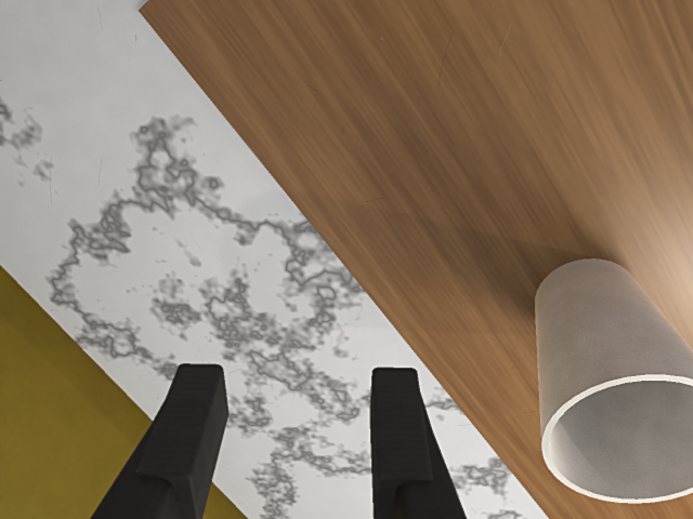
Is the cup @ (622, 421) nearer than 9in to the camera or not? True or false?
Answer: False.
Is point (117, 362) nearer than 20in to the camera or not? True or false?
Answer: True.
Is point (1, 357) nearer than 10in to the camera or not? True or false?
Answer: False.
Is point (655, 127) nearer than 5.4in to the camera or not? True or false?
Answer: False.
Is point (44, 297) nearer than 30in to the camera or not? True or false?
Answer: True.
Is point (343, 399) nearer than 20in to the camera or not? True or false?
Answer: True.
